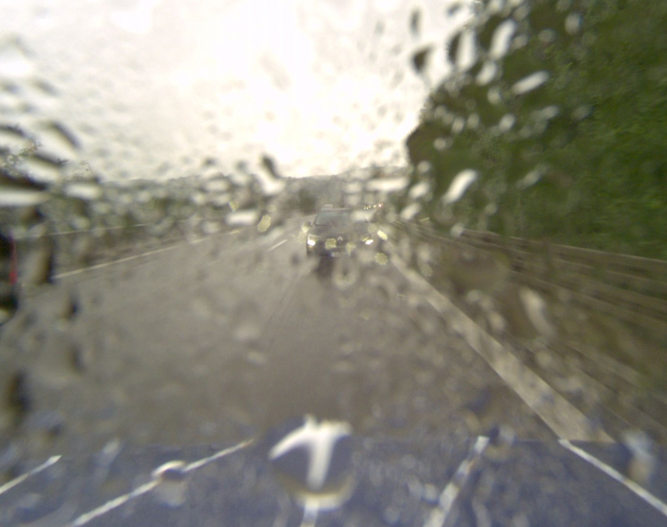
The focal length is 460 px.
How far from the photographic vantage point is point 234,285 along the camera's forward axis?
9.82 meters

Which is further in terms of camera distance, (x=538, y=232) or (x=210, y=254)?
(x=210, y=254)

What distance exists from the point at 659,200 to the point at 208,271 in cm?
977

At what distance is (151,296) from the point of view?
8914 mm

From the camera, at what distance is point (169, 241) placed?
19922 mm

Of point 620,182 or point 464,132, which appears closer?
point 620,182

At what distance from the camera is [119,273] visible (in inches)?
466

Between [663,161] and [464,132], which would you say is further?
[464,132]

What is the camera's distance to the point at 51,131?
90.3 feet

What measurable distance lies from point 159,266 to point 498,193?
10.4m

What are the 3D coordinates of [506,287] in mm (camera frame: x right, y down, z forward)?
(3028, 387, 8097)

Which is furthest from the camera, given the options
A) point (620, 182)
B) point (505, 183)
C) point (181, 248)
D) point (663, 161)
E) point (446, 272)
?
point (181, 248)

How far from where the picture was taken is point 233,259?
47.4 feet

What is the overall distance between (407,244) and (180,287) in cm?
899

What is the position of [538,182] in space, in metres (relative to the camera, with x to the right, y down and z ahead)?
(5.35, -2.12, 11.75)

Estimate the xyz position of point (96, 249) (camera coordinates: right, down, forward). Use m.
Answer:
(-7.80, -0.49, 15.08)

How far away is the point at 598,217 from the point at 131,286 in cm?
928

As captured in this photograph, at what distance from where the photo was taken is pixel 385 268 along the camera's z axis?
11.8 meters

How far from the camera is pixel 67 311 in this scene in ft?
25.0

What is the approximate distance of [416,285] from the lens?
9423 millimetres

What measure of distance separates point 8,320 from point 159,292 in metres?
4.60

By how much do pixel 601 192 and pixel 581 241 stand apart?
1089mm

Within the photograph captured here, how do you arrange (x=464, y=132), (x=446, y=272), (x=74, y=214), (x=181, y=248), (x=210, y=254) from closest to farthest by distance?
(x=446, y=272)
(x=210, y=254)
(x=181, y=248)
(x=74, y=214)
(x=464, y=132)
